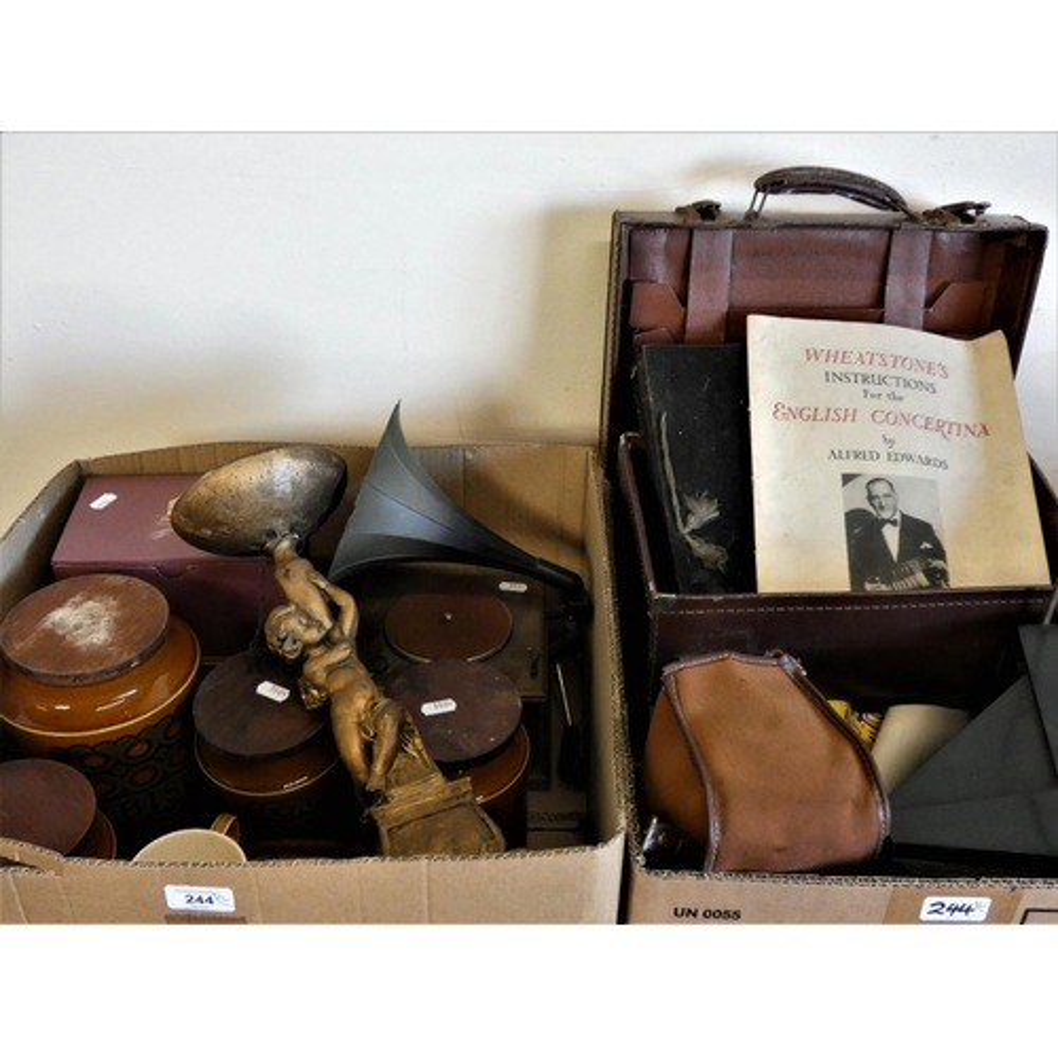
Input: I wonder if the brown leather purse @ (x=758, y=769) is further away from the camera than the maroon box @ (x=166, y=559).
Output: no
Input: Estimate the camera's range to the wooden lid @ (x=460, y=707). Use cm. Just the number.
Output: 119.4
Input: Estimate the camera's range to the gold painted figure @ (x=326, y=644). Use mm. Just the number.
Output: 1211
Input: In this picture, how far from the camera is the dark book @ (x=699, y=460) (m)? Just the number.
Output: 1.305
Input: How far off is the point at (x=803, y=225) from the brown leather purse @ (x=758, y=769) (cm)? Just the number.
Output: 47.3
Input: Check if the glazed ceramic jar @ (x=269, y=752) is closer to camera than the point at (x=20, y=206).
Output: yes
